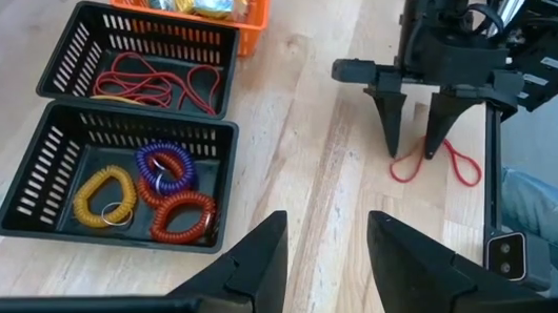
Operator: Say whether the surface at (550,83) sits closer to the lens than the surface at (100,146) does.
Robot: no
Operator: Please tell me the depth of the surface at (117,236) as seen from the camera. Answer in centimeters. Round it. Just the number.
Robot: 29
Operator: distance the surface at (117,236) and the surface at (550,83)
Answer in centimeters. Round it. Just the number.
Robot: 73
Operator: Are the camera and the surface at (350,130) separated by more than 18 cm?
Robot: yes
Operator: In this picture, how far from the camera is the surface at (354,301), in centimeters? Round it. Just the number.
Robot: 30
